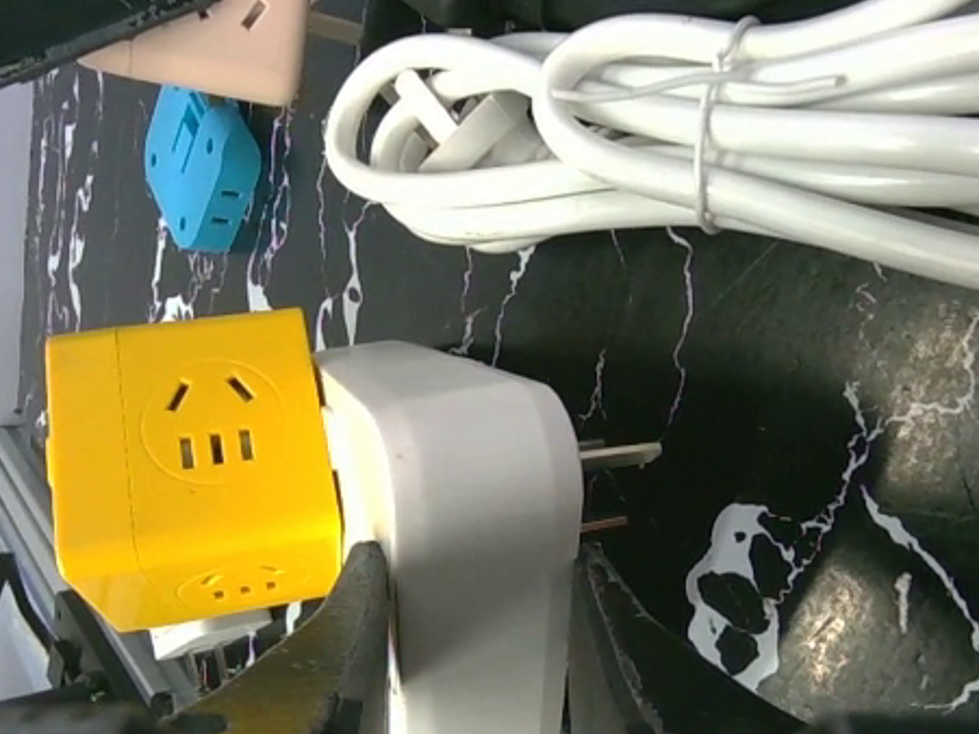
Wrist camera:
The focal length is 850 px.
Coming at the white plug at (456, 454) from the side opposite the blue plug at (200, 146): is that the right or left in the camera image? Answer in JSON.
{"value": "right"}

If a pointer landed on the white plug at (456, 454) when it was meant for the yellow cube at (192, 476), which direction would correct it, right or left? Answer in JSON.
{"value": "left"}

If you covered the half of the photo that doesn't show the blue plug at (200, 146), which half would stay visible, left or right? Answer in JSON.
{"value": "left"}

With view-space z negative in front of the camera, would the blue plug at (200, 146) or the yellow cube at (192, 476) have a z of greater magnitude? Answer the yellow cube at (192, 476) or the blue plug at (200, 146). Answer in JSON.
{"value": "the blue plug"}

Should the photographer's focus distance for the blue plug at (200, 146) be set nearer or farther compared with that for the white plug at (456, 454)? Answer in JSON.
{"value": "farther"}

